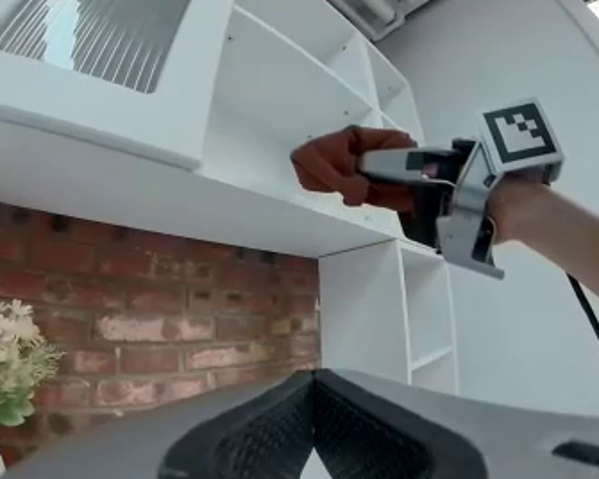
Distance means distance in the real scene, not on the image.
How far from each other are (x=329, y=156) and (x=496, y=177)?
16.5 cm

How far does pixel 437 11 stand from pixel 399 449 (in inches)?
75.92

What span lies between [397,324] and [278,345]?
0.306 meters

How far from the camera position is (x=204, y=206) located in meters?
0.350

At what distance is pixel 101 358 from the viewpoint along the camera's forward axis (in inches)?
15.45

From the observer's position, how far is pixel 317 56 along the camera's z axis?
76.0 centimetres

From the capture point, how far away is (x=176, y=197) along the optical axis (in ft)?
1.048

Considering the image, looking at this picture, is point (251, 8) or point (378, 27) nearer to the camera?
point (251, 8)

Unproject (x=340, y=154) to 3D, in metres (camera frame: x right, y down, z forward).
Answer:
(0.044, -0.092, 0.282)

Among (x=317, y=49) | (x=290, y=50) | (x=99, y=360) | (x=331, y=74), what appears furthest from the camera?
(x=317, y=49)

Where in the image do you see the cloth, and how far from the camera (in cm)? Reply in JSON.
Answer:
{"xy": [331, 165], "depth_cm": 28.5}

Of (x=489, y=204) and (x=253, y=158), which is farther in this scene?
(x=253, y=158)

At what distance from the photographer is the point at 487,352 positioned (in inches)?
33.44

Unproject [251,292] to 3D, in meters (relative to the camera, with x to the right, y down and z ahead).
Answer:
(-0.115, 0.125, 0.628)

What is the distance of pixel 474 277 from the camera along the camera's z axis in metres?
0.937

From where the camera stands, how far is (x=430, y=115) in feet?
3.834

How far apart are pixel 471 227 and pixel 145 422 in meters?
0.251

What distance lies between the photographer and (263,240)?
524mm
